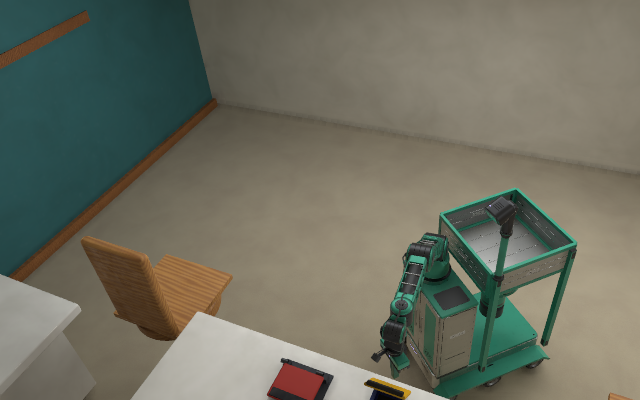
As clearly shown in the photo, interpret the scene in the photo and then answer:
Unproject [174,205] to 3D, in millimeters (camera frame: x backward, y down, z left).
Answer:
(-4509, 47, 1248)

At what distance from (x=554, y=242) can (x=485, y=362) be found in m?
0.733

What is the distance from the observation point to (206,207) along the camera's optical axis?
14.605ft

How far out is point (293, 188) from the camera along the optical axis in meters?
4.547

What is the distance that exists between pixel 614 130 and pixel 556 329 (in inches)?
72.37

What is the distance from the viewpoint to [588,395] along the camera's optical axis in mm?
2914

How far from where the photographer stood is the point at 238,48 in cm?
522.7

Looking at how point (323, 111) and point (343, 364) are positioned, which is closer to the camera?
point (343, 364)

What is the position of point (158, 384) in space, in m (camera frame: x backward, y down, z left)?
(-2.190, 0.769, 0.673)

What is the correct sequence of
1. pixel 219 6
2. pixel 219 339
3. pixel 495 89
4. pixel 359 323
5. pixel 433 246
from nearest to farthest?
pixel 433 246, pixel 219 339, pixel 359 323, pixel 495 89, pixel 219 6

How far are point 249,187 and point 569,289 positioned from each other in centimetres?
263.1

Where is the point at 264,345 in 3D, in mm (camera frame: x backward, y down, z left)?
(-2292, 634, 242)

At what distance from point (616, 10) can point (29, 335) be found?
4133mm

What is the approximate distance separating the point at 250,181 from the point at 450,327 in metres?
2.592

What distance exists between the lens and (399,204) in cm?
426.9

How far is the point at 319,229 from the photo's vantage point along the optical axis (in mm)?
4124

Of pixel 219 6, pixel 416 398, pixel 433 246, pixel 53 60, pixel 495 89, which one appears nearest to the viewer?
pixel 416 398

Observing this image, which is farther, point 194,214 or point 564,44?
point 194,214

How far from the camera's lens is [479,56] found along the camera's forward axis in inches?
167.03

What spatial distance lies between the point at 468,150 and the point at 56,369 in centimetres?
362.6

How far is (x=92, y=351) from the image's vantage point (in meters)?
3.425

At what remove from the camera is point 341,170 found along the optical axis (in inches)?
184.45

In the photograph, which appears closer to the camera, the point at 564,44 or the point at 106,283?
the point at 106,283
